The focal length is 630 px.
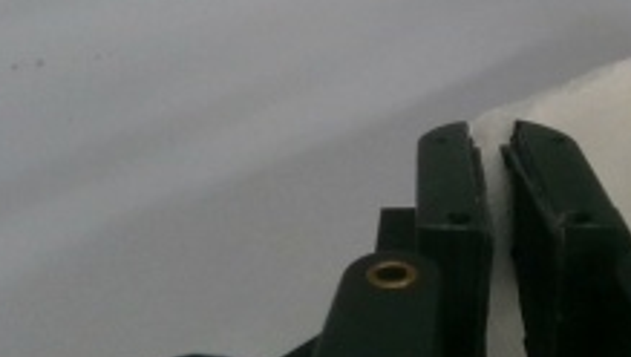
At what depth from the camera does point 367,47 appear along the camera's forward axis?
0.712 feet

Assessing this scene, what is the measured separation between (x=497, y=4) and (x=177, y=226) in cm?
15.8

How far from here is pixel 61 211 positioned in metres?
0.17

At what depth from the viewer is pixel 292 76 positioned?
0.20 m

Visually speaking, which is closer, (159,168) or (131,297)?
(131,297)

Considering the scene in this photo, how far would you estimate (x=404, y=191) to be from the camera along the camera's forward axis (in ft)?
0.60

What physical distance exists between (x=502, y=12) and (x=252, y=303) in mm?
158

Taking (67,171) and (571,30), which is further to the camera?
(571,30)

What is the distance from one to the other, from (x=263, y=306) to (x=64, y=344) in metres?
0.04

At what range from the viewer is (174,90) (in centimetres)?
19.2

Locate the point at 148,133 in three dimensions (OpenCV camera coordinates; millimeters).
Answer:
(-45, -13, 182)

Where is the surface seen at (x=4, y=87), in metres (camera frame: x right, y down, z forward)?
(-0.082, -0.025, 0.183)

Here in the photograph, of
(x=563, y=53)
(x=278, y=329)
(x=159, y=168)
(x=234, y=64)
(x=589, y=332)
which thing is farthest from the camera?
(x=563, y=53)

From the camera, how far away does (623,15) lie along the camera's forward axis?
0.851ft

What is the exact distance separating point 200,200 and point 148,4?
0.250 feet

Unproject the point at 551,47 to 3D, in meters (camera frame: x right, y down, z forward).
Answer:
(0.094, -0.052, 0.236)

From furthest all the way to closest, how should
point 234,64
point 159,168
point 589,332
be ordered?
point 234,64 → point 159,168 → point 589,332

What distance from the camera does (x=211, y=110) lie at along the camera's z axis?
19.0 cm

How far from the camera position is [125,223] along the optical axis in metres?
0.17

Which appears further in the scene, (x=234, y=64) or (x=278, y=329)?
(x=234, y=64)

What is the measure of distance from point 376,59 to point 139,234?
0.320 feet

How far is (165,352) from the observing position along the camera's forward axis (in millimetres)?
149

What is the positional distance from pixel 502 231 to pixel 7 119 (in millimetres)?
139
